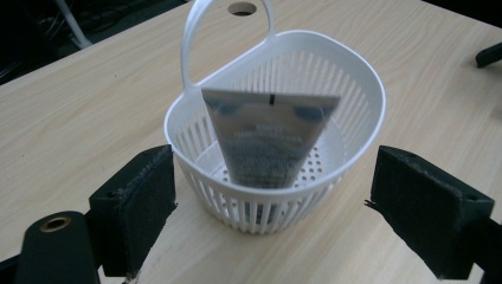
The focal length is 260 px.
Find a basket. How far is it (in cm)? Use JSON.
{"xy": [300, 62], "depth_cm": 24.0}
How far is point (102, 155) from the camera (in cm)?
26.6
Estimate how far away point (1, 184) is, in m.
0.247
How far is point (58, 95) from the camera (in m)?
0.317
